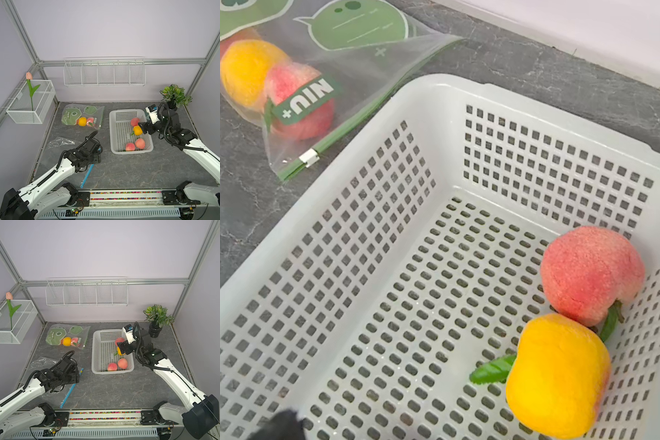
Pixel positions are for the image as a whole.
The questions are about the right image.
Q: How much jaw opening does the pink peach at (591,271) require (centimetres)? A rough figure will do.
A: 7 cm.
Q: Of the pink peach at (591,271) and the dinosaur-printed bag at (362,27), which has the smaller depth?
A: The pink peach.
